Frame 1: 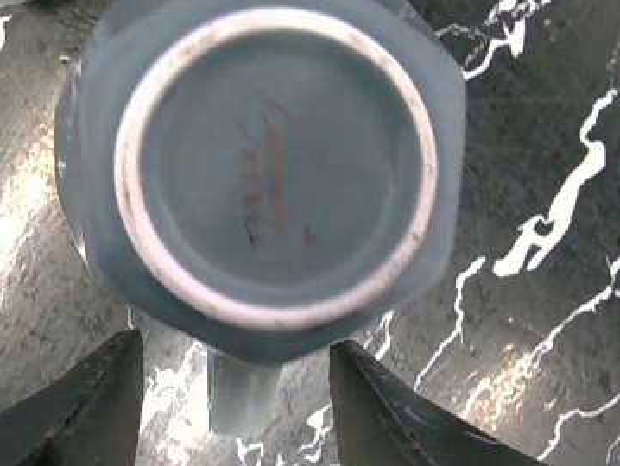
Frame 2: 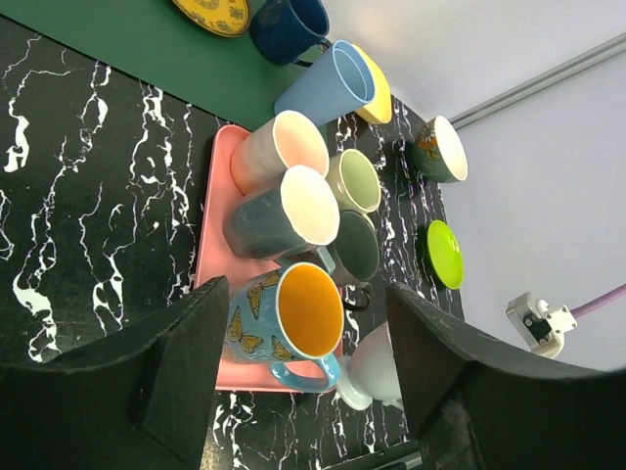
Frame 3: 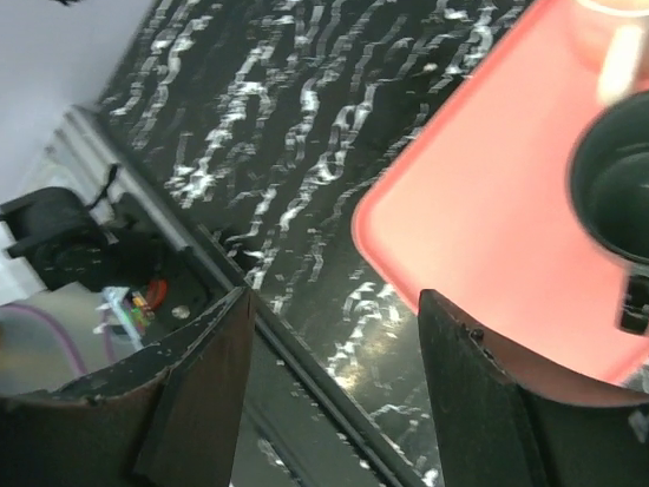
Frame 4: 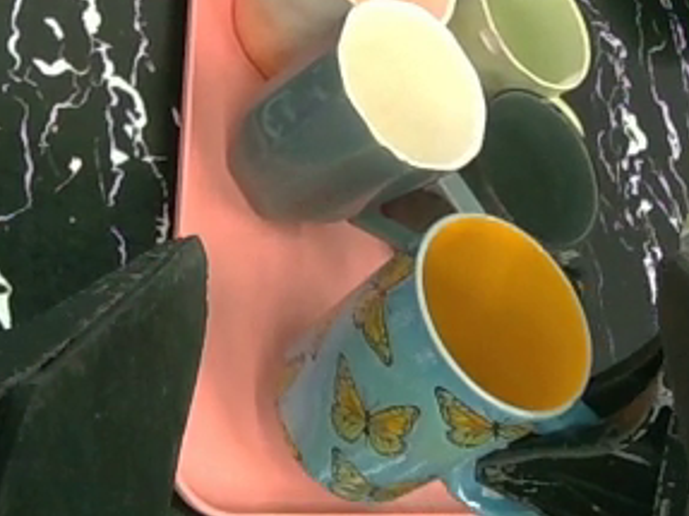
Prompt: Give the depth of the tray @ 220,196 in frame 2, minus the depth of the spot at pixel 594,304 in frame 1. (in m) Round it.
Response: 0.20 m

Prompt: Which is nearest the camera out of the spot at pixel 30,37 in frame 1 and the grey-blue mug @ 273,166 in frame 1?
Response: The grey-blue mug @ 273,166 in frame 1

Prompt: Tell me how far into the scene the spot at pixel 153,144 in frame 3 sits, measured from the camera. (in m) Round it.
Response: 0.56 m

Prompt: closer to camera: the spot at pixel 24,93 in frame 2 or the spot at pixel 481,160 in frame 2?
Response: The spot at pixel 24,93 in frame 2

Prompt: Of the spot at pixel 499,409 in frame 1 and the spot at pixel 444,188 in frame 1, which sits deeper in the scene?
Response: The spot at pixel 499,409 in frame 1

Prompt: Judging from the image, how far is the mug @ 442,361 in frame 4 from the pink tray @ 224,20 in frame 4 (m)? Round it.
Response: 0.25 m

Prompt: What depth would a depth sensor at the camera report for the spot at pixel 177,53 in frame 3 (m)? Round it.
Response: 0.56 m

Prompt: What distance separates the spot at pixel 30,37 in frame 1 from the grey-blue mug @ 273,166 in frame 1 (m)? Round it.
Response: 0.13 m

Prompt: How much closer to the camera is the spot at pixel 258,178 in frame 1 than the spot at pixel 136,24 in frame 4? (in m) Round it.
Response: 0.37 m

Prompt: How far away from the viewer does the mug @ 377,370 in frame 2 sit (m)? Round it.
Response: 0.37 m

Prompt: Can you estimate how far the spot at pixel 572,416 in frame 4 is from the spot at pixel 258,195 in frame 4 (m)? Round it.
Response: 0.18 m

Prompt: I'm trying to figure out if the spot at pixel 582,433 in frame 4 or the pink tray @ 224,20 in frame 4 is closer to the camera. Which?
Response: The spot at pixel 582,433 in frame 4

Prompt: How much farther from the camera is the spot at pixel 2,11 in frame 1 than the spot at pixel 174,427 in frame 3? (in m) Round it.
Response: 0.11 m

